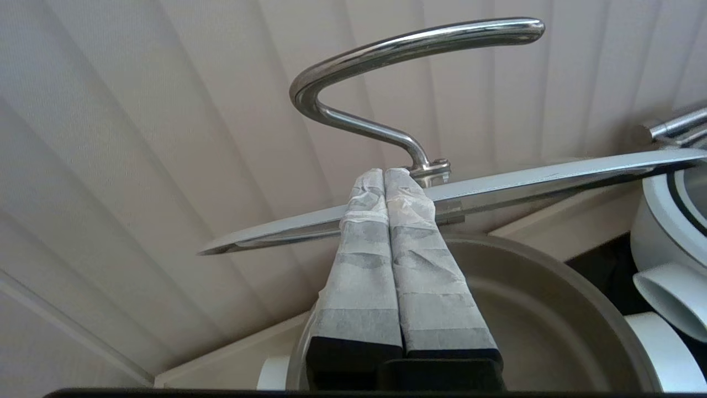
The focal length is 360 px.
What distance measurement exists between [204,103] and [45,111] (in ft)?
0.392

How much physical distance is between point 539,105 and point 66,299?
59.8 centimetres

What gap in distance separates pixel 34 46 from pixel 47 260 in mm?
218

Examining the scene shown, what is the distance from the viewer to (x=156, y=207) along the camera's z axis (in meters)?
0.368

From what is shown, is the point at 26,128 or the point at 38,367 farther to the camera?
the point at 38,367

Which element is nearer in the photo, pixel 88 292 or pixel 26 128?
pixel 26 128

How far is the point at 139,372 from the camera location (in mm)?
502

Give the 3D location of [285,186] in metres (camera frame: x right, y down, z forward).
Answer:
(-0.075, -0.018, 0.397)

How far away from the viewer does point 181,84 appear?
306mm

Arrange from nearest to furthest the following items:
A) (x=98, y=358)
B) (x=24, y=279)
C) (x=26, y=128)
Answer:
(x=26, y=128), (x=24, y=279), (x=98, y=358)

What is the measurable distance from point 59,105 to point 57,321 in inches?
10.42

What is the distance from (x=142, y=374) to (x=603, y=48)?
0.724 metres

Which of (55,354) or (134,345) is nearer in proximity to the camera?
(55,354)

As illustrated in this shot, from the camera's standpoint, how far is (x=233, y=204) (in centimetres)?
39.1

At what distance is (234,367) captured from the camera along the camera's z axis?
47.5 cm

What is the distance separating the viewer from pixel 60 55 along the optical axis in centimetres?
26.9

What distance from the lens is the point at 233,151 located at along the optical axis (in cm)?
35.6

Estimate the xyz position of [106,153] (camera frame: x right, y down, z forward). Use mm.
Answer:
(-222, -44, 324)

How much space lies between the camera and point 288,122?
355 millimetres

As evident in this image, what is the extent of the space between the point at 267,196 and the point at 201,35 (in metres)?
0.170

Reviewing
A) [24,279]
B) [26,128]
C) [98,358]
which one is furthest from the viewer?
[98,358]

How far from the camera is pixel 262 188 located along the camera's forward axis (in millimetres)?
390

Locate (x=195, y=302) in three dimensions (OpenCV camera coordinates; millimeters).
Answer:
(-205, 128, 465)
